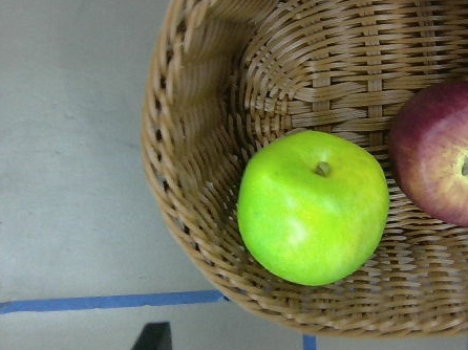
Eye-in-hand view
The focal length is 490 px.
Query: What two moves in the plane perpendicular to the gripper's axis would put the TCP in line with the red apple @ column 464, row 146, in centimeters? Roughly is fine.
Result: Right by 8 cm, up by 5 cm.
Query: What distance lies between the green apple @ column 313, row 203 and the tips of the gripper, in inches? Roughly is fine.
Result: 4 in.
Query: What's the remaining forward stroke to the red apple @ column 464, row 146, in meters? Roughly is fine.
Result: 0.08 m.
